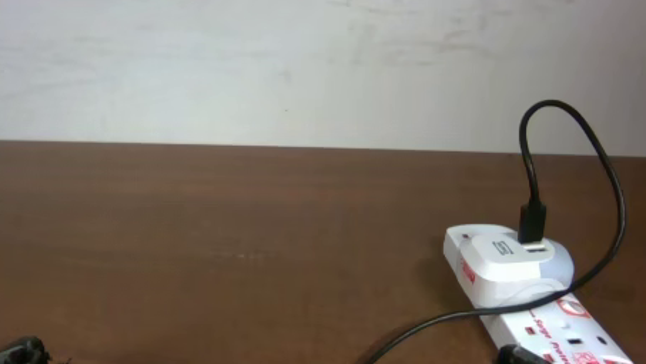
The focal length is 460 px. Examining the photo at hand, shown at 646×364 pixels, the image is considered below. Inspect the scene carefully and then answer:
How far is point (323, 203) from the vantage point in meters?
0.504

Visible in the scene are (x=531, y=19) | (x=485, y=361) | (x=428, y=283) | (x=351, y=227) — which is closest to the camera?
(x=485, y=361)

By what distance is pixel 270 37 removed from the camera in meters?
0.575

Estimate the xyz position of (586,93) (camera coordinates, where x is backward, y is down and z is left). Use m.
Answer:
(-0.586, -0.105, -0.312)

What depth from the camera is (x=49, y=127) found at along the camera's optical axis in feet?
2.121

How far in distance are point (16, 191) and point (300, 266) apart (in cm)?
37.1

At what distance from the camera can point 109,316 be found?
340 millimetres

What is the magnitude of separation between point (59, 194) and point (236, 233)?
0.235 m

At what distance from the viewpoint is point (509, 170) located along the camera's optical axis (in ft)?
1.905

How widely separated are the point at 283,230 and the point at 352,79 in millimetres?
238

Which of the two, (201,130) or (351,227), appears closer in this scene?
(351,227)

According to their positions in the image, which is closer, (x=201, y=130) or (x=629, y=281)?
(x=629, y=281)

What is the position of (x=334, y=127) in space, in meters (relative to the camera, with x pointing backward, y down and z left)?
(-0.624, -0.072, -0.014)

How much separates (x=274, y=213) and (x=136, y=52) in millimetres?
302

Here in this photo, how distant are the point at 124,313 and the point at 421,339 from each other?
224 millimetres

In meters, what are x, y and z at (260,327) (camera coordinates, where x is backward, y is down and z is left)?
(-0.337, 0.108, 0.047)

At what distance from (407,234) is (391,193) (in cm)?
8.3

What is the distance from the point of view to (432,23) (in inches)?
22.03

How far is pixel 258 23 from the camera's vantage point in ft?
1.866

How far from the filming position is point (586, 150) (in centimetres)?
61.8

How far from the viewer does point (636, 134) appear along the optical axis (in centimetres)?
60.6

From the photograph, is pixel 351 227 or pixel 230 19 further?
pixel 230 19

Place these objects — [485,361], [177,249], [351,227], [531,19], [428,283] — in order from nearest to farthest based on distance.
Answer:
[485,361] → [428,283] → [177,249] → [351,227] → [531,19]
